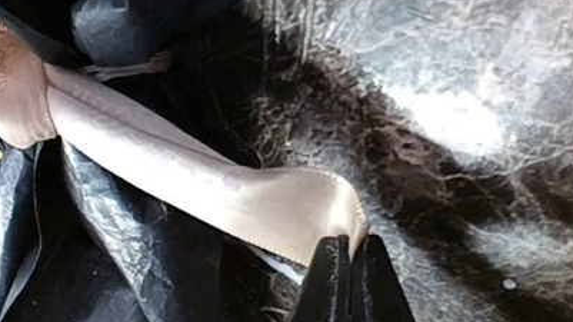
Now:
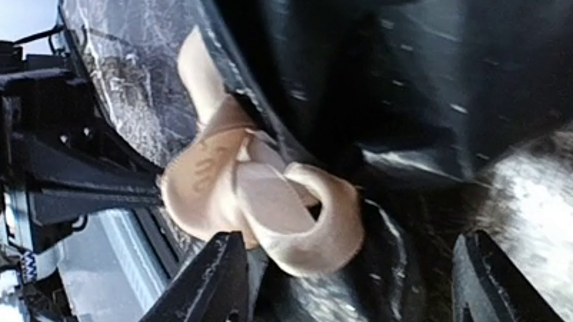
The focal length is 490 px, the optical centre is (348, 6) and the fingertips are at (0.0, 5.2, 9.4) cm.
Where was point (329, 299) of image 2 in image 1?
[94, 196]
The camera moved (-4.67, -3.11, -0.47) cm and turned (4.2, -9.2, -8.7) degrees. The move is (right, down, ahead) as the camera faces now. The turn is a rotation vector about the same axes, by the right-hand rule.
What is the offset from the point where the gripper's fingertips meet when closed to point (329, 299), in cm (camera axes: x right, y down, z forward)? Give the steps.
Match in image 1: (94, 196)
Lens distortion: too large to triangulate
Depth by eye: about 11.3 cm
Right of the camera: about -0.5 cm
Down from the camera: about 7.7 cm
From the fingertips = (right, down, depth) - fingertips = (-0.5, 7.7, 11.3) - (0.0, 5.2, 9.4) = (-0.5, 2.5, 1.9) cm
Would the fingertips close on that exact spot? no
